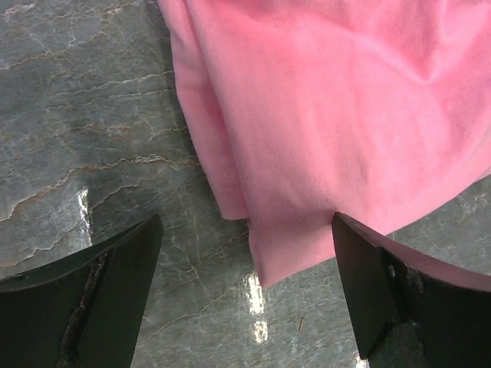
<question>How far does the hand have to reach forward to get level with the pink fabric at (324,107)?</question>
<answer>0.041 m along the approach axis.</answer>
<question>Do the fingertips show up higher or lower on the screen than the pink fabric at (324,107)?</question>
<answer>The fingertips are lower in the image.</answer>
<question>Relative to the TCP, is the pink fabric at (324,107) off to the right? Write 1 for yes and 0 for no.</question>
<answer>1</answer>
